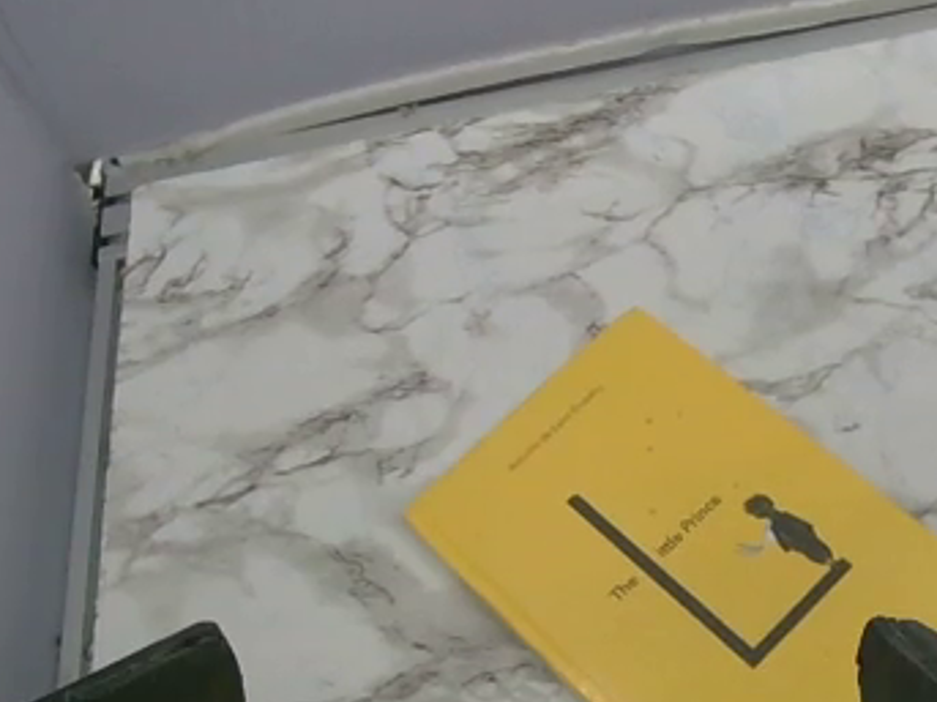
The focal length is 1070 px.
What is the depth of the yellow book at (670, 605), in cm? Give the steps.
True size ≈ 14.6 cm
Opposite edges: (583, 693), (824, 452)
Size in the image = sqrt((824 - 583)^2 + (693 - 452)^2) = 341 px
Depth = focal length * true size / size in the image = 1070 * 14.6 / 341 = 45.8 cm
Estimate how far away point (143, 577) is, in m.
0.498
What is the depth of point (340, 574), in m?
0.484
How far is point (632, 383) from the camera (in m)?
0.488
